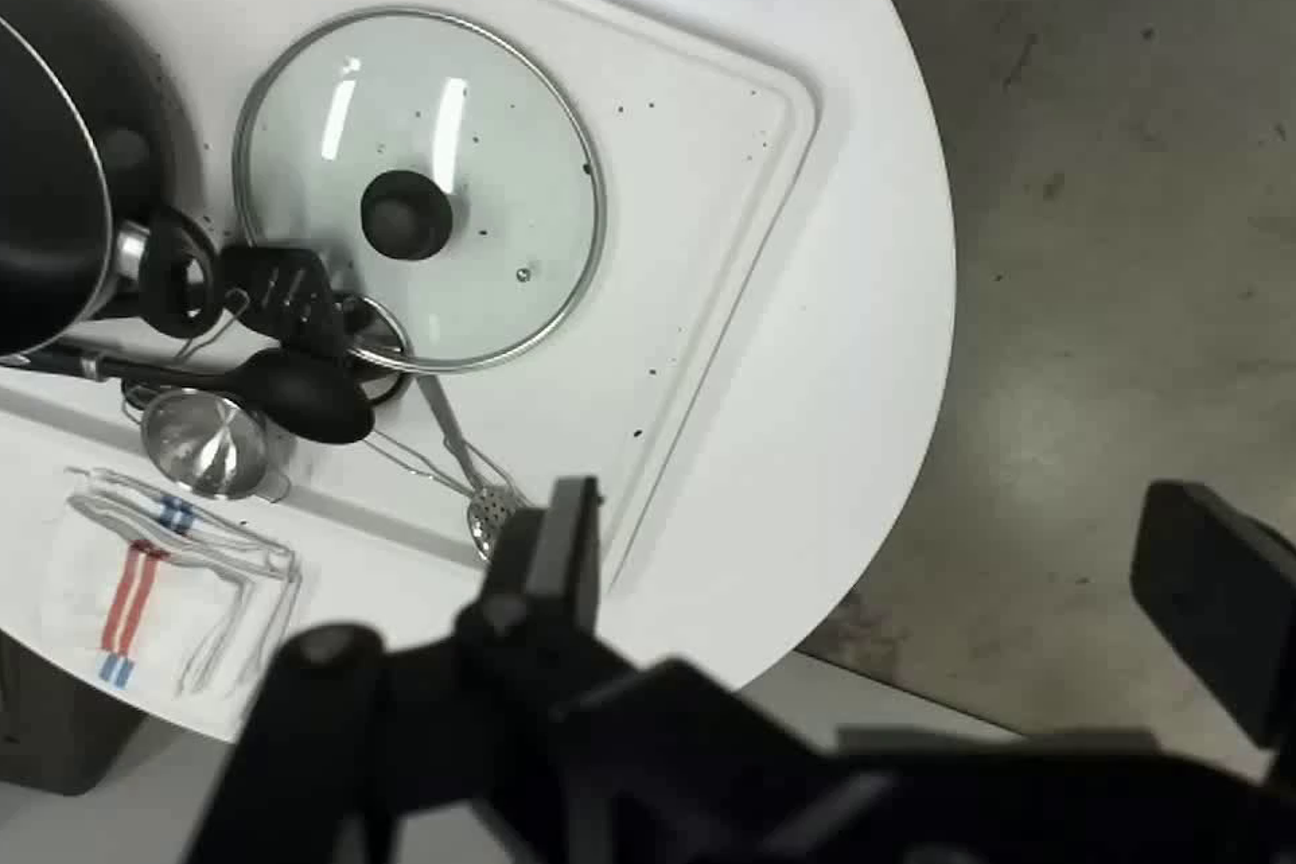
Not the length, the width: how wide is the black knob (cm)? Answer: 5.6 cm
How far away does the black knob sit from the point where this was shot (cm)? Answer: 60.2 cm
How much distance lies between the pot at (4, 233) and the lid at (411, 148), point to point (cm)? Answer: 29.5 cm
